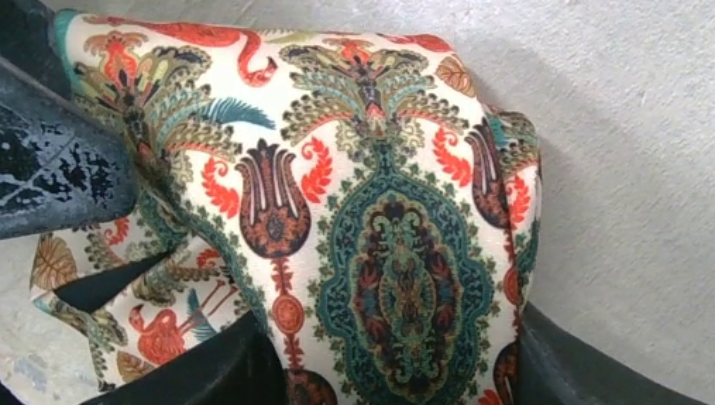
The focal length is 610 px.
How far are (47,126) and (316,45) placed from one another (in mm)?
47

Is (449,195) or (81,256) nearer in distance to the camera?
(449,195)

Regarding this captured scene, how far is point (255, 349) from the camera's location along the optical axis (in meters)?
0.102

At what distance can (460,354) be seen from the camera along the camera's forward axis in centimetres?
10.2

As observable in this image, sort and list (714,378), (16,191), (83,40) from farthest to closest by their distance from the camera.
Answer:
(714,378)
(83,40)
(16,191)

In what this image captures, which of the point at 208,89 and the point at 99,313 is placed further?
the point at 99,313

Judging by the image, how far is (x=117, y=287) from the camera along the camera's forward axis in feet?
0.455

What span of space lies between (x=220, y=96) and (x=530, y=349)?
66mm

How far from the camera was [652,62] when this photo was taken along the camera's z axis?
134mm

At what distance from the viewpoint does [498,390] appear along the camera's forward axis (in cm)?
10.2

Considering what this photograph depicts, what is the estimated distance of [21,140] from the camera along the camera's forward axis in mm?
89

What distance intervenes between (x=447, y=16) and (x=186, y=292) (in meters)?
0.087

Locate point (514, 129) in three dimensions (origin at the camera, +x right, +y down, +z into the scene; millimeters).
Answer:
(30, -14, 116)

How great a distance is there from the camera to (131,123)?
0.108 metres

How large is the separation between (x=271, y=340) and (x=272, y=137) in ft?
0.112

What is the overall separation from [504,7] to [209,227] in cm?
8.6

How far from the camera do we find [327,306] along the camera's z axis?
10.2cm

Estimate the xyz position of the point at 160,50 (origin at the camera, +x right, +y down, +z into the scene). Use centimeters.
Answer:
(-3.4, -2.6, 11.0)

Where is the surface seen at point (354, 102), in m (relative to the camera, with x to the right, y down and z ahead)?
(0.000, -0.017, 0.106)

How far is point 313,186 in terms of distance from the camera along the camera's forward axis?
10.2cm

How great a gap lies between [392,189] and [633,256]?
72mm

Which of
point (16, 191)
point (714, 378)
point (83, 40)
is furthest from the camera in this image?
point (714, 378)

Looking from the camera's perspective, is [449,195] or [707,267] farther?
[707,267]
